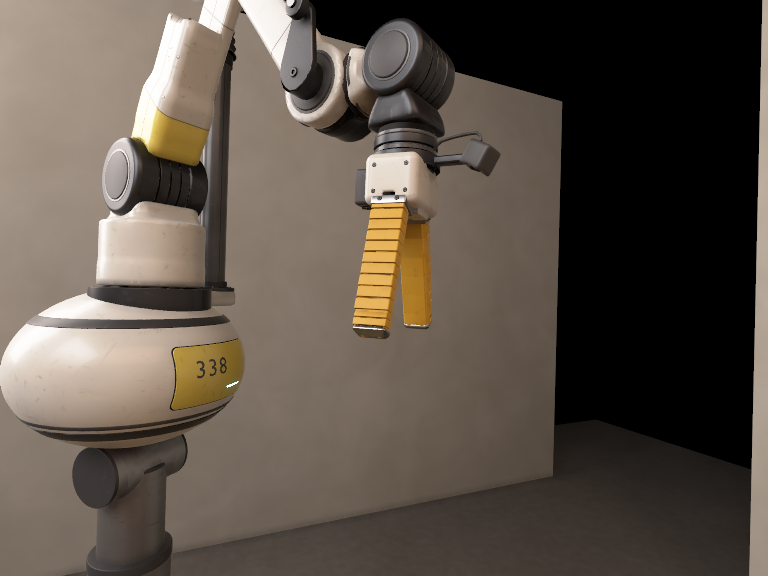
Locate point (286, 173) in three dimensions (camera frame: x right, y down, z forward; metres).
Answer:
(-0.501, -0.589, 2.287)

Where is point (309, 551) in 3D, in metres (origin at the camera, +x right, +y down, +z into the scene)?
(-0.355, 1.257, 2.121)

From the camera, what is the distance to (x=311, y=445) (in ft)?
7.718

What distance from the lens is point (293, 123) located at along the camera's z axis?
2.300 meters

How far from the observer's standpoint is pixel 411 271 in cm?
47.9

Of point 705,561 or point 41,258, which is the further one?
point 705,561

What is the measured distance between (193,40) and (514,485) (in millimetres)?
3031

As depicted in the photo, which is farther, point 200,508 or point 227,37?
point 200,508

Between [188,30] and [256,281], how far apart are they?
5.522 feet

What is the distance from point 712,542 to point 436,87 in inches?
114.44

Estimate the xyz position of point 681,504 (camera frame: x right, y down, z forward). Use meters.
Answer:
(1.812, 1.318, 2.709)

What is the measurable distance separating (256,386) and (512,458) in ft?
5.760

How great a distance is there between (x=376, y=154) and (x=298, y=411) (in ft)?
6.911

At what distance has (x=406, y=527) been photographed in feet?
7.743

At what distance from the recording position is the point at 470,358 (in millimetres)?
2779

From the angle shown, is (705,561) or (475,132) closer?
(475,132)

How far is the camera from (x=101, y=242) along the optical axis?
0.659 metres

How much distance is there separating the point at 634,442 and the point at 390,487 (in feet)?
8.177

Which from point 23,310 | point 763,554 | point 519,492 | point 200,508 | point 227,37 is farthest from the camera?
point 519,492

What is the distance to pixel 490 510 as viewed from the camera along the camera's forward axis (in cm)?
256.9

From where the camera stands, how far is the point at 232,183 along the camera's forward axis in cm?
217.6

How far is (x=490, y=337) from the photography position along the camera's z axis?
9.329 feet

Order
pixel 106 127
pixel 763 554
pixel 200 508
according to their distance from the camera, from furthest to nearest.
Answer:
pixel 200 508 → pixel 106 127 → pixel 763 554
